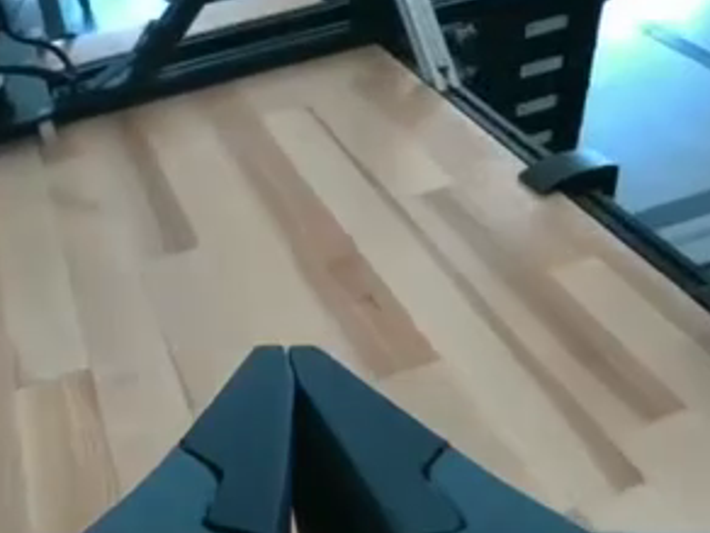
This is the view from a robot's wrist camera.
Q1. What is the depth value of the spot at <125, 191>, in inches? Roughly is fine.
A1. 22 inches.

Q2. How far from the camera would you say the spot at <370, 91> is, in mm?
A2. It's 672 millimeters away.

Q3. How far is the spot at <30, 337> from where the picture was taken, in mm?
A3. Maybe 450 millimeters.

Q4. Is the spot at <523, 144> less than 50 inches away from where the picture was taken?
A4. Yes.

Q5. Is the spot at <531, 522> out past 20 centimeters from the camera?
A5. No.

